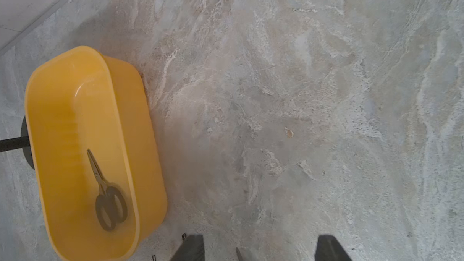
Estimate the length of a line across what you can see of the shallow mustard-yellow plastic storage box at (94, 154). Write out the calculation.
Real size ≈ 17.6 cm
Edge pixels: (34, 166), (155, 144)
Size in pixels = √((155 - 34)² + (166 - 144)²) = 123 px
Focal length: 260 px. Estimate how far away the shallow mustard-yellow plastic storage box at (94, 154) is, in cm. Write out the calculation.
Distance = focal length · real size / size in pixels = 260 · 17.6 / 123 = 37.2 cm
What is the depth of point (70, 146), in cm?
39.8
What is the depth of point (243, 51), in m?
0.31
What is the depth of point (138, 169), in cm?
31.0
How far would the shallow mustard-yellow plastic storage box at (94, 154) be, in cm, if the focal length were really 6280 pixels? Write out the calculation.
Distance = focal length · real size / size in pixels = 6280 · 17.6 / 123 = 898.6 cm
